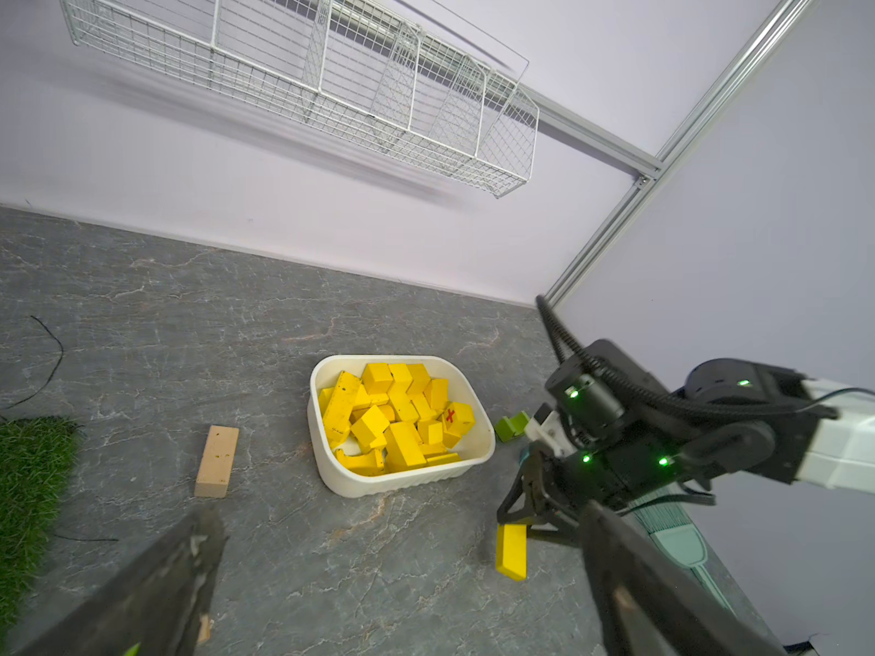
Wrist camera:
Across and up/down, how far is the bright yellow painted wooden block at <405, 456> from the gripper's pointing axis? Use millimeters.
right by 19 millimeters / down by 259 millimeters

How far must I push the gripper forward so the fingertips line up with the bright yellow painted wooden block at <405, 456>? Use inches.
10.9 inches

